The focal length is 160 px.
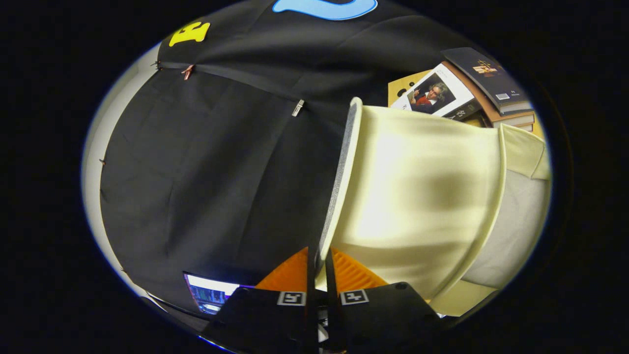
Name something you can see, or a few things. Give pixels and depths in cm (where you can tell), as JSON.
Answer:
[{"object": "black cloth wall", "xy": [212, 162], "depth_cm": 57.7}, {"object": "box lid", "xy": [423, 197]}, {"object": "storage box", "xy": [521, 217]}, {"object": "books", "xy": [472, 89]}]

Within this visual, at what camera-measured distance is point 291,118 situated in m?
0.747

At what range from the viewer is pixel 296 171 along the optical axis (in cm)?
76.4

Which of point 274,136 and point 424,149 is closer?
point 424,149

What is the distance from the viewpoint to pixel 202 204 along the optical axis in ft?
1.828

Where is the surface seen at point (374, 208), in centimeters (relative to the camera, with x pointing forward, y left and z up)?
(15.5, -5.6, -2.9)

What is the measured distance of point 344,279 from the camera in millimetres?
86

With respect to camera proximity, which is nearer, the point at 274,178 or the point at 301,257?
the point at 301,257

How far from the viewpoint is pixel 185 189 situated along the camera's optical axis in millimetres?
516

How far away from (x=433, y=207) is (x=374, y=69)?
2.272 ft

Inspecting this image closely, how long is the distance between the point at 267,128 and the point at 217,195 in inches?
16.40

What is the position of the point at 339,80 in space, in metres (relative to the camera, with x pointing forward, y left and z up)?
(0.611, -0.097, 0.558)

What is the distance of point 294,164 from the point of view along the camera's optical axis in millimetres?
760

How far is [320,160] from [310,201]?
250 mm

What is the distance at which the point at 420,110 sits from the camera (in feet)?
1.052

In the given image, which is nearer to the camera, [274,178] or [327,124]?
[274,178]

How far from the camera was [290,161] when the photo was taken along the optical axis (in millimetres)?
749

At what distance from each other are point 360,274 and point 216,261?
0.781 metres
